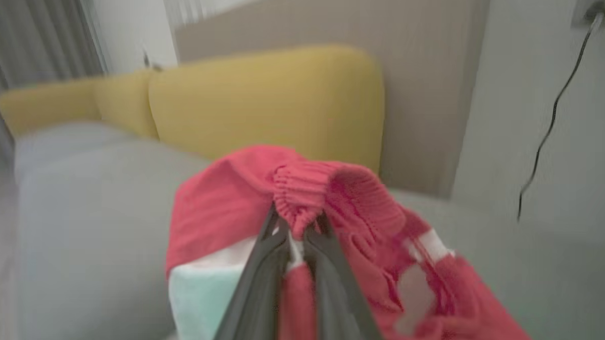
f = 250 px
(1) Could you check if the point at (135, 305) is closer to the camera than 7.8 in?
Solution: nope
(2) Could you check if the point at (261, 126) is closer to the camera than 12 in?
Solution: nope
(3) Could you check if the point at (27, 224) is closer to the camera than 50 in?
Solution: yep
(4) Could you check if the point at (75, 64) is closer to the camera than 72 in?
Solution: nope
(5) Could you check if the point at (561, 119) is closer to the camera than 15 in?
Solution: nope
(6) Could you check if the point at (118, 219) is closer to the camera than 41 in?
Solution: yep
